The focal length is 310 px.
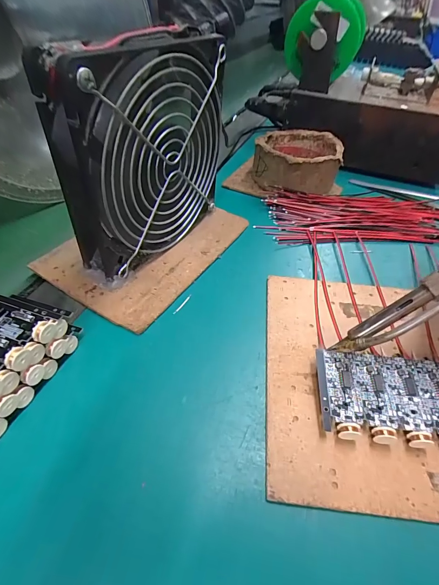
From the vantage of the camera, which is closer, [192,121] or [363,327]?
[363,327]

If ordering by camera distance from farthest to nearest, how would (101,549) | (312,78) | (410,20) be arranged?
(410,20)
(312,78)
(101,549)

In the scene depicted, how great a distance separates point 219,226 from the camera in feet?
0.845

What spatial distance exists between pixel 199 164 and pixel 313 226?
11.1cm

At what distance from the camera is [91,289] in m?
0.199

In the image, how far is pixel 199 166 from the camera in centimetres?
21.7

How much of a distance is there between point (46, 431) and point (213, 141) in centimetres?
20.2

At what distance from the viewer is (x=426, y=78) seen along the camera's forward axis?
1.043 ft

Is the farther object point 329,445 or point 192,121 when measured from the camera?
point 192,121

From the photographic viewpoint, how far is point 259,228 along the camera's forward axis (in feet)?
0.866

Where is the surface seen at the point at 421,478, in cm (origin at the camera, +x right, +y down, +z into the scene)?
(8.7, 8.0, 13.4)

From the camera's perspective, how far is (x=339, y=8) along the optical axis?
273mm

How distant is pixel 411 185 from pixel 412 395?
0.274 m

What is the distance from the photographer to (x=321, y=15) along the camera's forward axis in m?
0.281

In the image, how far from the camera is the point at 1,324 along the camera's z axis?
0.150 metres

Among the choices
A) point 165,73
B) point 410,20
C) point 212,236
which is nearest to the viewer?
point 165,73

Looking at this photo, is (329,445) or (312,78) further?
(312,78)

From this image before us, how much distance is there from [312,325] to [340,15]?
0.933ft

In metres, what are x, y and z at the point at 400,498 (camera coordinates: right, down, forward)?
(0.074, 0.085, 0.128)

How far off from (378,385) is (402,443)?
0.086ft

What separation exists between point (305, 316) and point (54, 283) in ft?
0.531

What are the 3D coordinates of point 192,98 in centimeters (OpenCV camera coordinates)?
(-1.6, -11.3, 18.0)

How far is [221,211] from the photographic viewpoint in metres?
0.274
